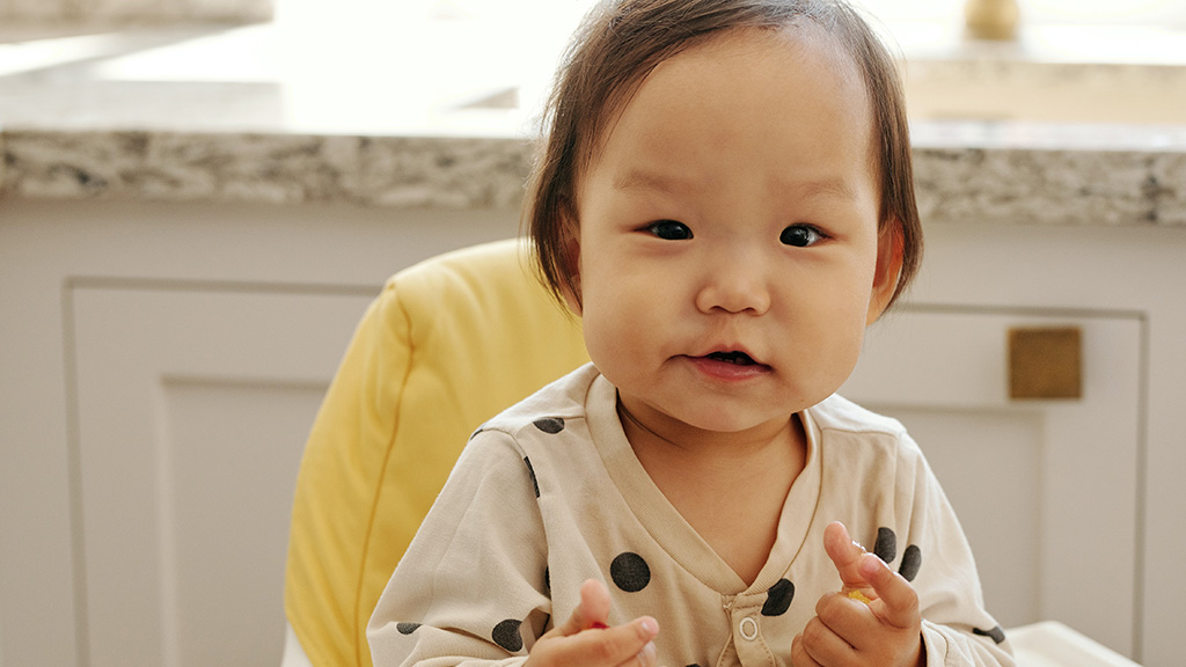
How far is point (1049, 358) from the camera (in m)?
1.39
